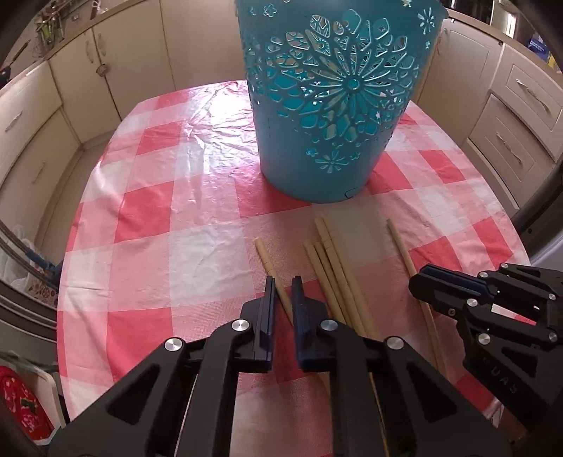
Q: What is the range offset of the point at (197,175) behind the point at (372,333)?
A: 6.7 cm
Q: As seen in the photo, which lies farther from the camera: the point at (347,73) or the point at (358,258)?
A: the point at (358,258)
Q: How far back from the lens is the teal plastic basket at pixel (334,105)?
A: 9.2 cm
